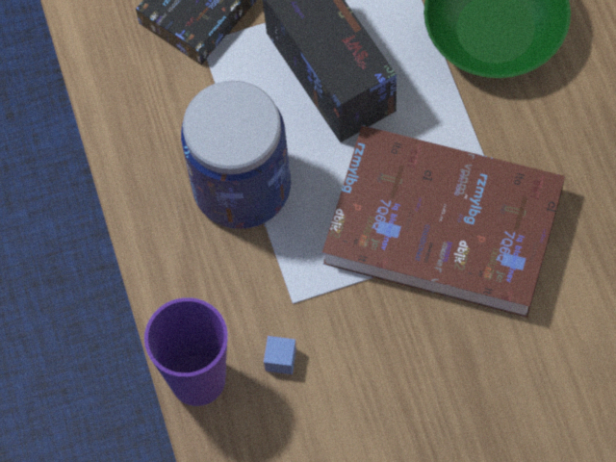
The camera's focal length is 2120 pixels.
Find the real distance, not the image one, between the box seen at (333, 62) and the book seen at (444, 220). I'd say 0.17 meters.
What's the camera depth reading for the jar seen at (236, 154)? It's 1.77 meters away.
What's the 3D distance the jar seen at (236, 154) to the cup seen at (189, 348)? Looks like 0.18 meters.
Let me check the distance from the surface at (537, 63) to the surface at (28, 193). Roughly 0.90 meters in a straight line.
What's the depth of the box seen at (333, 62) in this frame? That's 1.86 meters.
